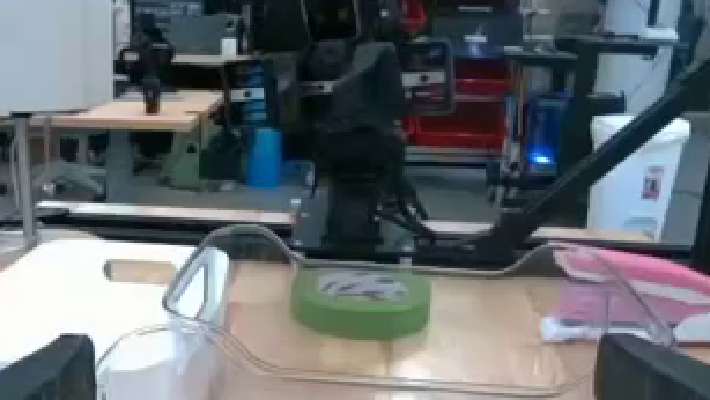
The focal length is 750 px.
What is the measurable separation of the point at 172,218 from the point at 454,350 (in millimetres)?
391

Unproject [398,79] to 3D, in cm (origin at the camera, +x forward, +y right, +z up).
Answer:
(57.3, 3.1, 8.9)

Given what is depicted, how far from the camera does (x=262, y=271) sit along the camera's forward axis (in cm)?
70.5

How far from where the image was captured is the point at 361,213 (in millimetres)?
735

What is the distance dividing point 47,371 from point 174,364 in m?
0.301

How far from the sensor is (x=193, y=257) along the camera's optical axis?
468 millimetres

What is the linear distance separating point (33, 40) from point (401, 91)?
0.293m

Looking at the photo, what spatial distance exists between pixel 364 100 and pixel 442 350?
0.199 m

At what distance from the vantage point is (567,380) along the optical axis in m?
0.547

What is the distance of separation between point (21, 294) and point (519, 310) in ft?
1.351

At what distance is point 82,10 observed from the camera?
23.70 inches

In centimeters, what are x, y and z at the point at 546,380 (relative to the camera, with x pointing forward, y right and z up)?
(54.5, 13.6, -13.0)

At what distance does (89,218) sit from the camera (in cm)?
82.8

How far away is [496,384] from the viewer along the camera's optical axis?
0.531m

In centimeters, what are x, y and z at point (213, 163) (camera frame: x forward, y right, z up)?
(340.8, -65.3, 16.7)

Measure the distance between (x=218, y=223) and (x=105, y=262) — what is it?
302mm

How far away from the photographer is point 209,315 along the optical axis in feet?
1.449

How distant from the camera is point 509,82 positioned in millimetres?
3920
